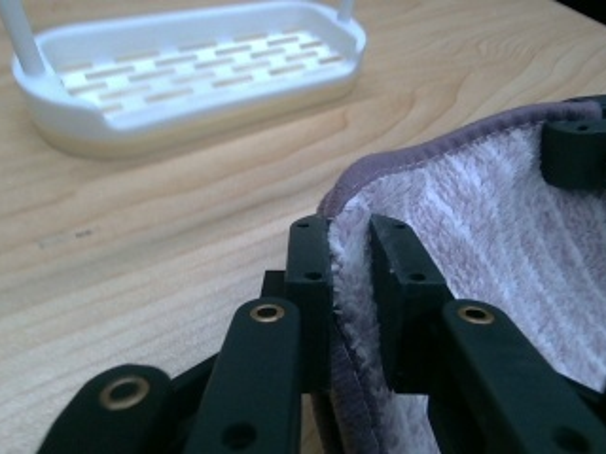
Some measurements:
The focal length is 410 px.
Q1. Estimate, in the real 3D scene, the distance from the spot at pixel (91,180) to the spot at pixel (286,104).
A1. 95 mm.

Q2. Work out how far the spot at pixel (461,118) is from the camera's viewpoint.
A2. 231 mm.

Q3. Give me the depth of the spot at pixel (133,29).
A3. 197 mm.

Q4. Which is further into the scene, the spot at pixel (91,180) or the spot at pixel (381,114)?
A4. The spot at pixel (381,114).

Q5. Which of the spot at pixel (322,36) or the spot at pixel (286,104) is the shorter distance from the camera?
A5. The spot at pixel (286,104).

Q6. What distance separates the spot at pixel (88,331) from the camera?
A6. 122 mm.

